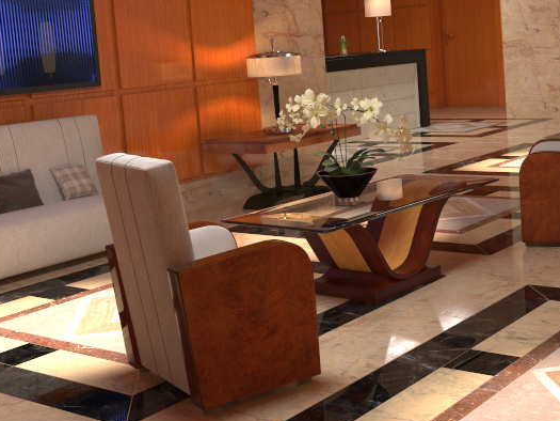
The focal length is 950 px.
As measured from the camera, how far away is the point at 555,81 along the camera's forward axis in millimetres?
13717

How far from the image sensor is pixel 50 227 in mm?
6187

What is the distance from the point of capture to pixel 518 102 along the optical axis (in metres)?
14.2

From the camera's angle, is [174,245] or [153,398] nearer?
[174,245]

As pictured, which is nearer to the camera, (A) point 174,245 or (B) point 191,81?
(A) point 174,245

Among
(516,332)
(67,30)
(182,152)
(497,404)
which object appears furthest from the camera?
(182,152)

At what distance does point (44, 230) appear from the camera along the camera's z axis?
615 cm

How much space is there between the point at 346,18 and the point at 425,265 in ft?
42.7

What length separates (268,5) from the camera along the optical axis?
8.73 meters

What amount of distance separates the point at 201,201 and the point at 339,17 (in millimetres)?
10288

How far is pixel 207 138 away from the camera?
26.9ft

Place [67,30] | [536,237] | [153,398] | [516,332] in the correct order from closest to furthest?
[153,398] < [516,332] < [536,237] < [67,30]

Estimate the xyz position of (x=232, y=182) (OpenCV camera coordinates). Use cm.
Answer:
(-42, -26, 852)

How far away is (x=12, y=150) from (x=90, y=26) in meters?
1.24

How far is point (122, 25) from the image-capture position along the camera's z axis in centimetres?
743

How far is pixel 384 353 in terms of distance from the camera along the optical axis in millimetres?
4145

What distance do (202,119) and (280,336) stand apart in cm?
464

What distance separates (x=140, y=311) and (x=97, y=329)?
105 centimetres

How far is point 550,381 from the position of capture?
3.62 meters

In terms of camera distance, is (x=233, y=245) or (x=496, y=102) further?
(x=496, y=102)

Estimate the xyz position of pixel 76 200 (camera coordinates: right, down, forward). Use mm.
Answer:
(-1360, -77, 6555)

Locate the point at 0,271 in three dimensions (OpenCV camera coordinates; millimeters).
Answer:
(-1667, 357, 5949)

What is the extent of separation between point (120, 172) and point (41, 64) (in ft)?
11.3
